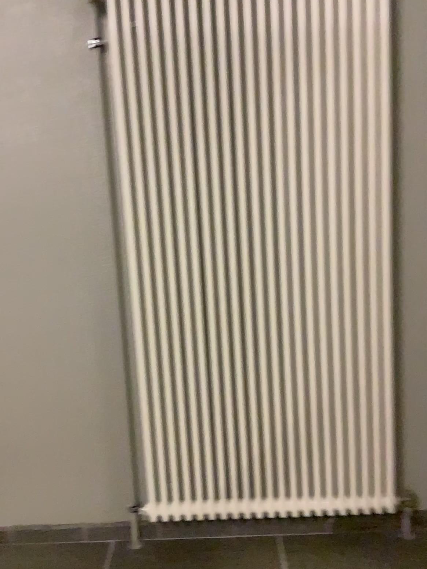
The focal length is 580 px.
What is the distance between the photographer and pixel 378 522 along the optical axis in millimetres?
2396

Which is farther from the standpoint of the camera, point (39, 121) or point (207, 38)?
point (39, 121)

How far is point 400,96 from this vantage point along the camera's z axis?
2.13 metres

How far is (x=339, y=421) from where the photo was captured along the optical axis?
7.37 ft

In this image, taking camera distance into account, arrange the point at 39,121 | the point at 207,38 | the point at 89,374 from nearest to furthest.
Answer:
the point at 207,38 → the point at 39,121 → the point at 89,374

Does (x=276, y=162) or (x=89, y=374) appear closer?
(x=276, y=162)

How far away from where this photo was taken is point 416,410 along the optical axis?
2.35 m

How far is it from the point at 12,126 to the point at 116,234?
1.82 feet

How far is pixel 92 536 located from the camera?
239 cm

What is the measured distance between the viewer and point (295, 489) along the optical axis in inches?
89.8

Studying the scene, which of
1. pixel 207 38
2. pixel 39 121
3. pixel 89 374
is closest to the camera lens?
pixel 207 38

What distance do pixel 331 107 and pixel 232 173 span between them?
0.41 metres

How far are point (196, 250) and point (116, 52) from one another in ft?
2.42

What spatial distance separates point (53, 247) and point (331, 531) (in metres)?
1.56

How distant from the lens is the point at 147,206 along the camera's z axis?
207 cm

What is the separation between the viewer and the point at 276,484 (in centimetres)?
228

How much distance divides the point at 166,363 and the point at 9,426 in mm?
721

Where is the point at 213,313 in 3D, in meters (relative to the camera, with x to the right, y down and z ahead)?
(0.00, 0.11, 2.22)

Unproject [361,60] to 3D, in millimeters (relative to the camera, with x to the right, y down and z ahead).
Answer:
(506, -763, 1980)

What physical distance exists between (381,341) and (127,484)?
117 cm

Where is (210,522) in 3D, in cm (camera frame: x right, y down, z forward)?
(-1, 97, 242)

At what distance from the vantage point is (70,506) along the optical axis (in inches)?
95.6

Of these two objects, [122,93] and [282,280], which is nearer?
[122,93]
